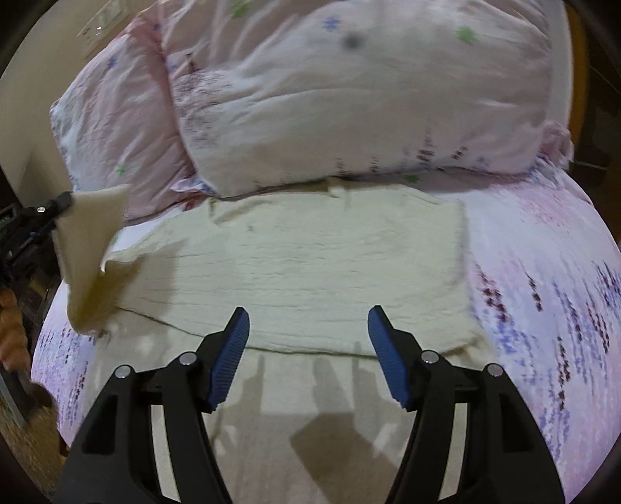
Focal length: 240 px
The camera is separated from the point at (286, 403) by 13.9 centimetres.
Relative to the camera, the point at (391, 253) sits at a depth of 20.4 centimetres.
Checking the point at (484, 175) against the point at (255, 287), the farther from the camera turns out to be the point at (484, 175).
